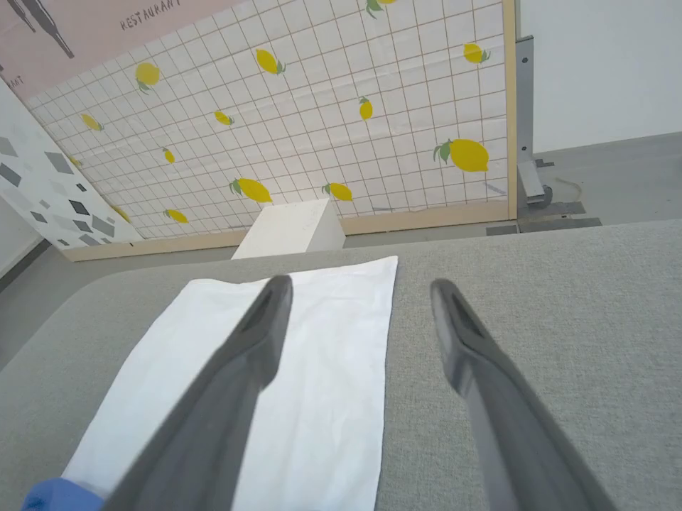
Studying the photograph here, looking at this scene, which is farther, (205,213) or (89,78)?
(205,213)

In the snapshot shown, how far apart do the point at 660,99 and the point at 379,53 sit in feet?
2.191

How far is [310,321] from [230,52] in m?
0.692

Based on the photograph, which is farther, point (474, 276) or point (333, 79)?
point (333, 79)

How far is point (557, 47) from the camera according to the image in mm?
751

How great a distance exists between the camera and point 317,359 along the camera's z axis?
0.313 metres

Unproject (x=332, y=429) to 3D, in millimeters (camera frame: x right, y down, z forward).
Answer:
(-6, 129, 261)

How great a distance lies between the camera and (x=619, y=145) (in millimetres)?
862

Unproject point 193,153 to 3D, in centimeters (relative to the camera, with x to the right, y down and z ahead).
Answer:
(-41.4, -28.6, 98.9)

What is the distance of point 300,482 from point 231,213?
38.97 inches

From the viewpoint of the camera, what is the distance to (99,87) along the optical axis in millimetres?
906

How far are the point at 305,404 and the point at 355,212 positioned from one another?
75.9 cm

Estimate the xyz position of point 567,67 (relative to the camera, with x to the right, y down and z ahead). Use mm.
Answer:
(516, -429, 773)

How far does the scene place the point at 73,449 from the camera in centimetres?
33.2

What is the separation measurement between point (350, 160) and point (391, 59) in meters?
0.254

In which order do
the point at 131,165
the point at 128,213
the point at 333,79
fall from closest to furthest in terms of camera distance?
the point at 333,79
the point at 131,165
the point at 128,213

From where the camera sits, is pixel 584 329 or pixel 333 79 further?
pixel 333 79

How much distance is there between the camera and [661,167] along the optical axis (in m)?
0.832

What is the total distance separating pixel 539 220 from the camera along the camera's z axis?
2.765 feet

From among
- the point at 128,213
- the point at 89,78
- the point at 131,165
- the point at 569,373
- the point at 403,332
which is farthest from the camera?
the point at 128,213

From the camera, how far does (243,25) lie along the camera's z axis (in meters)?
0.719

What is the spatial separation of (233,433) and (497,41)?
0.769 m

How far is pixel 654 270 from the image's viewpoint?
0.914ft
